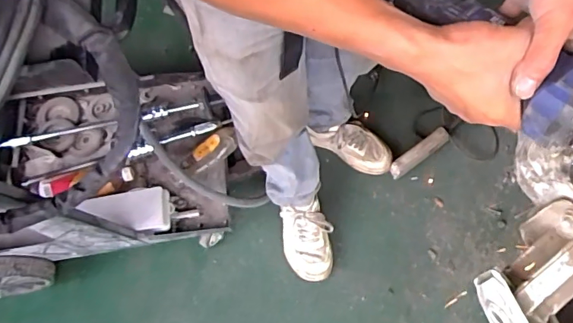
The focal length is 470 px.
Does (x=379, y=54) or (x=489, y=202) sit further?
(x=489, y=202)

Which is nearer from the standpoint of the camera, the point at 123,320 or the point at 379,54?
the point at 379,54

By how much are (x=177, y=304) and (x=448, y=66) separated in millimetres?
992

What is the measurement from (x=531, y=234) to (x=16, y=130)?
1189mm

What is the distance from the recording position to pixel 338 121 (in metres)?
1.102

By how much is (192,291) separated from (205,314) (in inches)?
2.66

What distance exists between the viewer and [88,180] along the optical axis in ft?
2.482

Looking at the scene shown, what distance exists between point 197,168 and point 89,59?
0.507m

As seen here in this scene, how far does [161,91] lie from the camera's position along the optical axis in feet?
4.022

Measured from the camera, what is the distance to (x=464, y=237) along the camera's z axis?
3.657ft

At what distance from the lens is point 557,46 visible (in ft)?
1.059

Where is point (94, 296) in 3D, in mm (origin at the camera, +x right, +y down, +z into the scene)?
(-453, 323, 1209)

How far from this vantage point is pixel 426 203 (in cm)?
115.4

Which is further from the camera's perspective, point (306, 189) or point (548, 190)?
point (306, 189)

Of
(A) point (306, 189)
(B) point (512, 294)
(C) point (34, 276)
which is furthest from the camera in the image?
(C) point (34, 276)

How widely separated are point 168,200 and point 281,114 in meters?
0.481

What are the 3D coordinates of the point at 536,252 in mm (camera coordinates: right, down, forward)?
(339, 124, 606)

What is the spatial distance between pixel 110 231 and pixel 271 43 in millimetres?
597

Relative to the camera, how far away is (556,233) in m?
0.617

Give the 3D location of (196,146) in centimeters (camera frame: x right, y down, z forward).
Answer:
(-20.2, -3.4, 111.1)

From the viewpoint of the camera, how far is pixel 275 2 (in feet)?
1.088

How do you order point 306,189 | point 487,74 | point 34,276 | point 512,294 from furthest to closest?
1. point 34,276
2. point 306,189
3. point 512,294
4. point 487,74

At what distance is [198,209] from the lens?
3.595 ft
